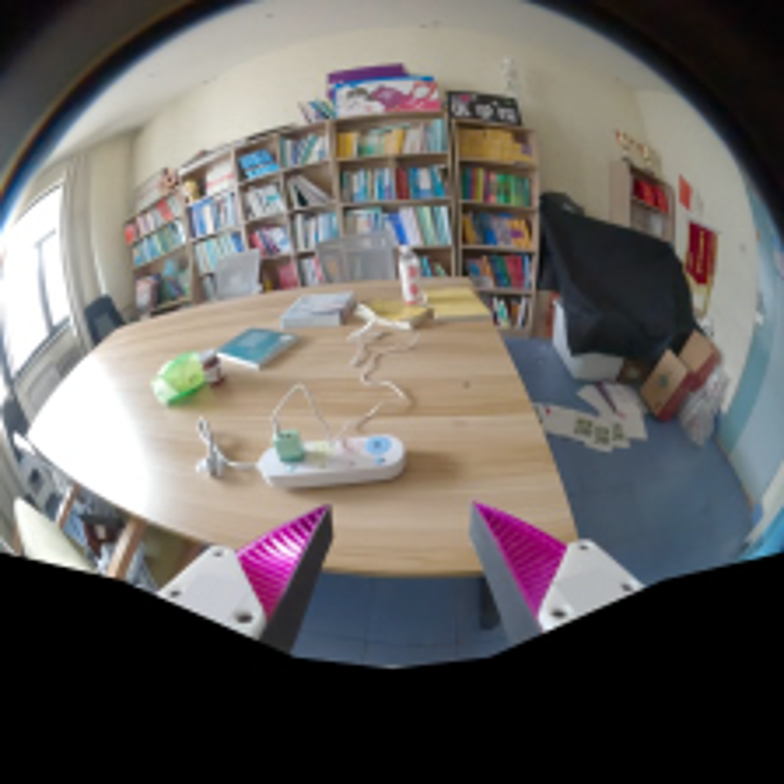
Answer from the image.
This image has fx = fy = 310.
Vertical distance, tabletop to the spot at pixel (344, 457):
36 millimetres
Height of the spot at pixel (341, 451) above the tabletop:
36 millimetres
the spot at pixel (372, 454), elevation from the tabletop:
35 millimetres
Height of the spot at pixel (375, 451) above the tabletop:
34 millimetres
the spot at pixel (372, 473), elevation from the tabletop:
25 millimetres
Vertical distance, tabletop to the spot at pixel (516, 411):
0 millimetres
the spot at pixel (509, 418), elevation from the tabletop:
0 millimetres
